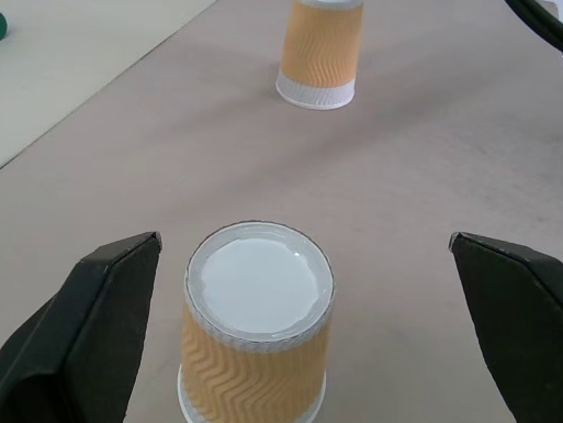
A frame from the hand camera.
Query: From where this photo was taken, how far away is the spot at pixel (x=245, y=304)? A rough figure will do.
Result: 14 cm.
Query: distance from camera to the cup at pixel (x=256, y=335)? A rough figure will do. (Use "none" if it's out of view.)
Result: 13 cm.
